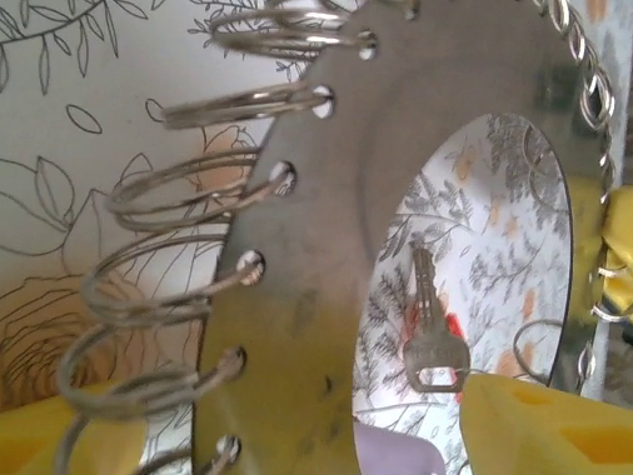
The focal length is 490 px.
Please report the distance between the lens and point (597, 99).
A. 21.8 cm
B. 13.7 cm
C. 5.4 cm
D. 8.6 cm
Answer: B. 13.7 cm
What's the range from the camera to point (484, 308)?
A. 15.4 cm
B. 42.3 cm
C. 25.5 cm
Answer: C. 25.5 cm
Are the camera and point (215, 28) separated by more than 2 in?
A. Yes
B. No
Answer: A. Yes
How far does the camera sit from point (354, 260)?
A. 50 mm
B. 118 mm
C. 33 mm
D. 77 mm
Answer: D. 77 mm
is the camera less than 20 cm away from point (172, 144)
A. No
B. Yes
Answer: B. Yes
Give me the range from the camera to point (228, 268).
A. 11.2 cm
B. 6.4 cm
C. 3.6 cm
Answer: B. 6.4 cm
